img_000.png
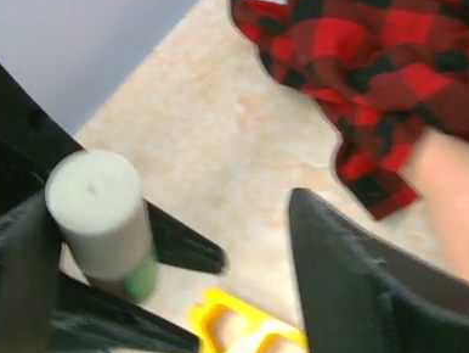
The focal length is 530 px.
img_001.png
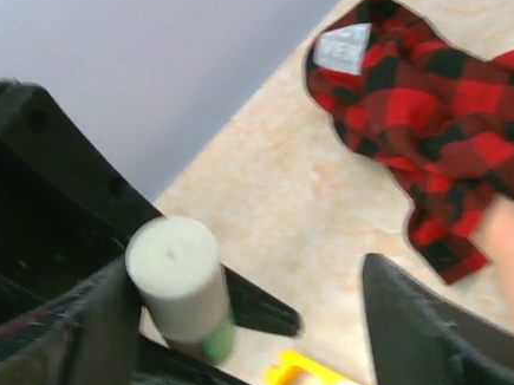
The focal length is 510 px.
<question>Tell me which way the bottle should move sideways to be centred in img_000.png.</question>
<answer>right</answer>
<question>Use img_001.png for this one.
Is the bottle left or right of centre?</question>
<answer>left</answer>
